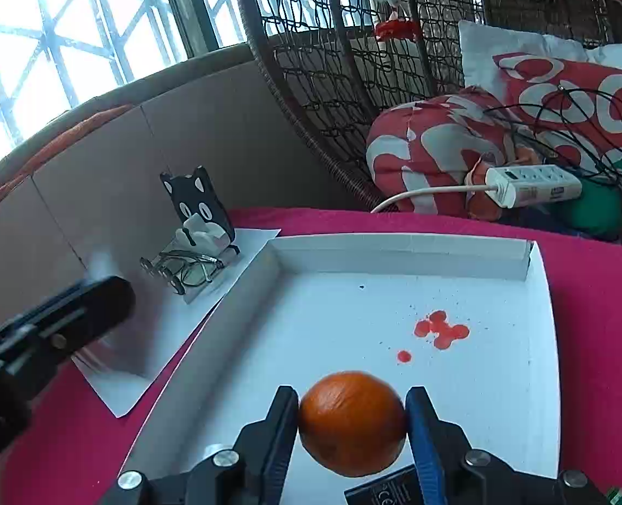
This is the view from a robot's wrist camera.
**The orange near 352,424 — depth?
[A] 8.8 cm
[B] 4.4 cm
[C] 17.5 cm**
A

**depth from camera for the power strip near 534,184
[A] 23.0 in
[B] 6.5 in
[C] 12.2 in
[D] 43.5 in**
C

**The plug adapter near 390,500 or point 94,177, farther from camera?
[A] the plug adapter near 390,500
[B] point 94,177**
B

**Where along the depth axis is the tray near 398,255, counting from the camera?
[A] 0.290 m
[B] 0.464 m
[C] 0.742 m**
A

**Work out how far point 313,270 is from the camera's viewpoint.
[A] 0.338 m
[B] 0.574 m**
A

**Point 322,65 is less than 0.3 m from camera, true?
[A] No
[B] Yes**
A

